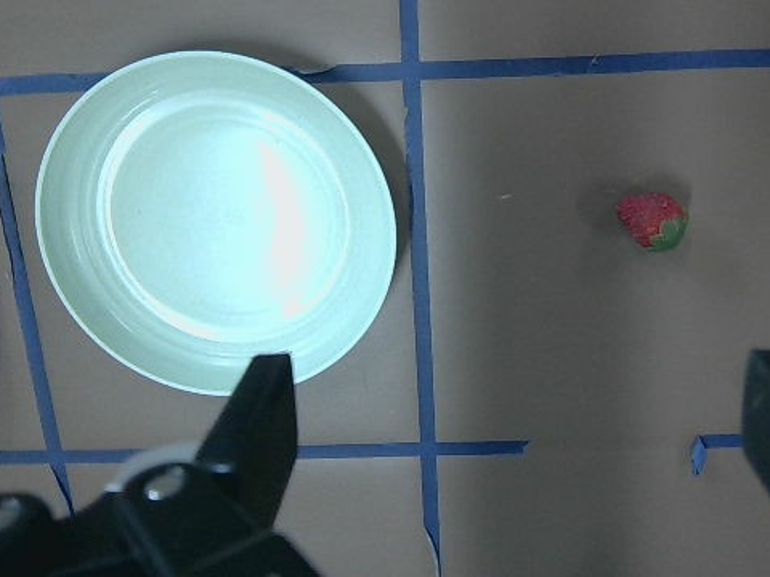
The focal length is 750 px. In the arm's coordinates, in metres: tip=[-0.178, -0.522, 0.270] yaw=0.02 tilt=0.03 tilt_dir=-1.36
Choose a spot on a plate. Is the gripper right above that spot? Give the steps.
Plate: at (217, 231)
Going straight down, the gripper lands at: (492, 148)
Offset right in the picture ≈ -0.157 m
Offset up in the picture ≈ -0.045 m
Picture right, in the arm's axes = (cos(yaw), sin(yaw)) = (cos(0.02), sin(0.02)) = (1.000, 0.020)
Picture up, in the arm's axes = (-sin(yaw), cos(yaw)) = (-0.020, 1.000)
Move = offset right × picture right + offset up × picture up = -0.157 × (1.000, 0.020) + (-0.045) × (-0.020, 1.000) = (-0.156, -0.048) m
Target = tip + move = (-0.178, -0.522) + (-0.156, -0.048) = (-0.334, -0.570) m
Distance to move = √((-0.156)² + (-0.048)²) = 0.163 m
Lined up (within 0.02 m)? 0.163 ≥ 0.02, so no
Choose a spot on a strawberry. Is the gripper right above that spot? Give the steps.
Strawberry: at (655, 220)
Going straight down, the gripper lands at: (492, 148)
Offset right in the picture ≈ 0.086 m
Offset up in the picture ≈ -0.037 m
Picture right, in the arm's axes = (cos(yaw), sin(yaw)) = (cos(0.02), sin(0.02)) = (1.000, 0.020)
Picture up, in the arm's axes = (-sin(yaw), cos(yaw)) = (-0.020, 1.000)
Move = offset right × picture right + offset up × picture up = 0.086 × (1.000, 0.020) + (-0.037) × (-0.020, 1.000) = (0.087, -0.035) m
Target = tip + move = (-0.178, -0.522) + (0.087, -0.035) = (-0.091, -0.557) m
Distance to move = √(0.087² + (-0.035)²) = 0.094 m
Lined up (within 0.02 m)? 0.094 ≥ 0.02, so no
